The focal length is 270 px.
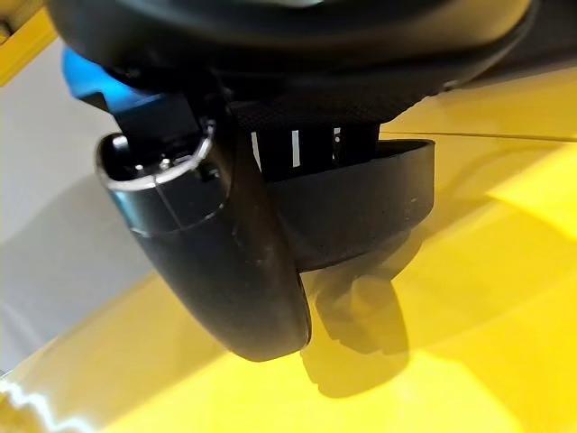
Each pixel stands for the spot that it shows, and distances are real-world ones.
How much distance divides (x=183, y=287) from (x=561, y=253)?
6.27 inches

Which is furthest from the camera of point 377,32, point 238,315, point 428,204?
point 428,204

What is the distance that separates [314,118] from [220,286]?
5.0 centimetres

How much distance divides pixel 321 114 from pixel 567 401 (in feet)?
0.40

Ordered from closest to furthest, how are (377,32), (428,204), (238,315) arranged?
(377,32) < (238,315) < (428,204)

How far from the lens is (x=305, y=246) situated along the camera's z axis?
0.09m

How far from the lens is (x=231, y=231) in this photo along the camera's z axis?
0.06m

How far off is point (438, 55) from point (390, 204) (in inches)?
1.73

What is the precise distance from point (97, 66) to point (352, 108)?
5.7cm

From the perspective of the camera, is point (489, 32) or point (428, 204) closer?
point (489, 32)

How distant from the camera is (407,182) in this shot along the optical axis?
9.2 centimetres

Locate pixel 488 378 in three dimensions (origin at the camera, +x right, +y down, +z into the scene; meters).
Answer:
(0.078, 0.060, 0.105)

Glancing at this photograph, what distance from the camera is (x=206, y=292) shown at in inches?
2.68

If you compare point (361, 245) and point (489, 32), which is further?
point (361, 245)

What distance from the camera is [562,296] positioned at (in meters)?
0.11

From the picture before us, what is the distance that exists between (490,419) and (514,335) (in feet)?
0.12

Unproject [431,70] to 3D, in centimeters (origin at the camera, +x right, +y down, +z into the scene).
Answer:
(3.2, -3.4, 6.0)

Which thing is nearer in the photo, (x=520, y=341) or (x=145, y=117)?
(x=145, y=117)

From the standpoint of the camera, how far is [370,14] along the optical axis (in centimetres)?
4.9

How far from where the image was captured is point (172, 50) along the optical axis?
4.8cm

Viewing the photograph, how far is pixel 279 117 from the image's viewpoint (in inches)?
2.76

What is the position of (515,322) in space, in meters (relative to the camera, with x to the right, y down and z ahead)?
(0.095, 0.041, 0.113)

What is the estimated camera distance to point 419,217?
0.10 metres
